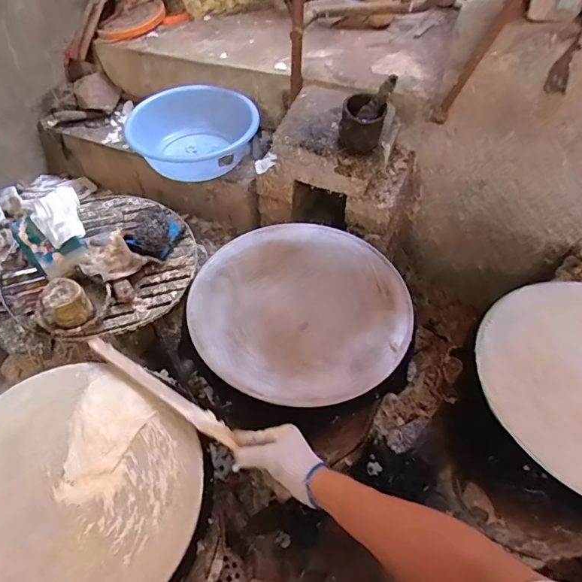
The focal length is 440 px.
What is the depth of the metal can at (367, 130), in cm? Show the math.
Endpoints: (362, 92), (362, 156)
Physical size ~ 14.2 cm
Apparent size = 156 - 92 = 64 px
Distance from the camera = focal length * physical size / apparent size = 440 * 14.2 / 64 = 97.6 cm
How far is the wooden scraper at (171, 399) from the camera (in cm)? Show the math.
Endpoints: (92, 338), (237, 445)
Physical size ~ 27.9 cm
Apparent size = sqrt((237 - 92)**2 + (445 - 338)**2) = 180 px
Distance from the camera = focal length * physical size / apparent size = 440 * 27.9 / 180 = 68.2 cm
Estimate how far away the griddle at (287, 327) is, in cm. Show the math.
Endpoints: (186, 315), (414, 315)
Physical size ~ 41.5 cm
Apparent size = 414 - 186 = 228 px
Distance from the camera = focal length * physical size / apparent size = 440 * 41.5 / 228 = 80.1 cm
